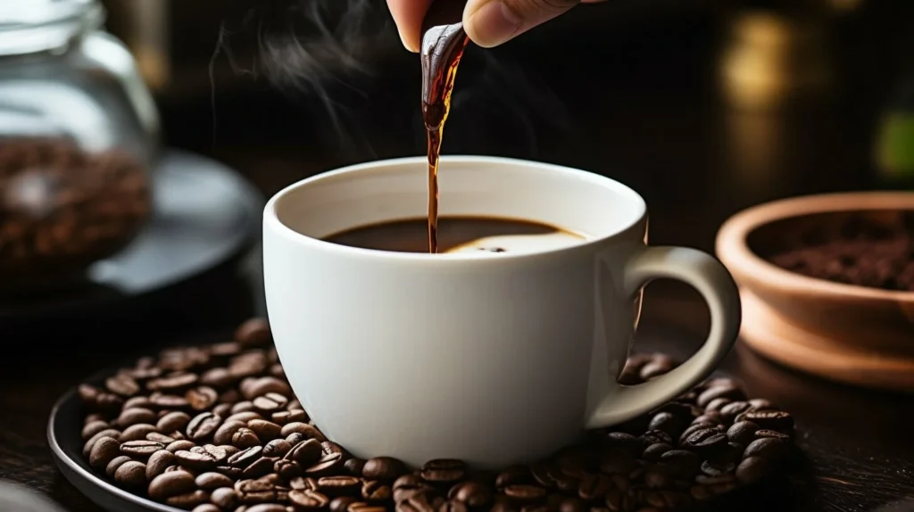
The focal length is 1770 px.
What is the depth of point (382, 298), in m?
0.363
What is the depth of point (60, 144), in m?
0.530
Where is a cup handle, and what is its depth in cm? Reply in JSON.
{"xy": [708, 352], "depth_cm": 37.7}
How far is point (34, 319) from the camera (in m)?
0.473
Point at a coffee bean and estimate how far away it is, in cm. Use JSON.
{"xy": [768, 420], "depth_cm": 39.9}
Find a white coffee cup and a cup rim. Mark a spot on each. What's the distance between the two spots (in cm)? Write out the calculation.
White coffee cup: pixel (471, 313), depth ≈ 36.2 cm
Cup rim: pixel (444, 257), depth ≈ 36.0 cm
Difference across the image ≈ 1.3 cm
Depth difference = 36.2 − 36.0 = 0.2 cm
Distance = √(difference across the image² + depth difference²) = √(1.3² + 0.2²) = 1.3 cm
